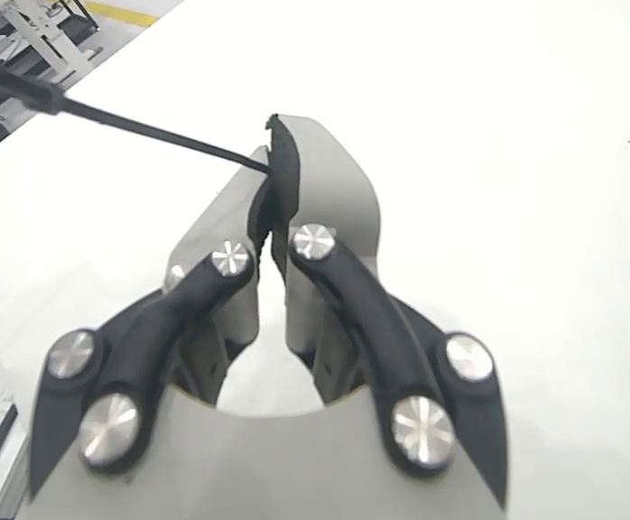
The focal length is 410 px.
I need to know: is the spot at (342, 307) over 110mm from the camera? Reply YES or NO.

NO

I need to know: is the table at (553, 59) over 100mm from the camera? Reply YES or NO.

YES

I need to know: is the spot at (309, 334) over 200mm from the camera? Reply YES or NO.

NO

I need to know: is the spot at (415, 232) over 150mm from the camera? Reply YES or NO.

YES

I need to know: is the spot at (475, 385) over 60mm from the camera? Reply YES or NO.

YES

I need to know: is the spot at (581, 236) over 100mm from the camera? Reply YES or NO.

YES

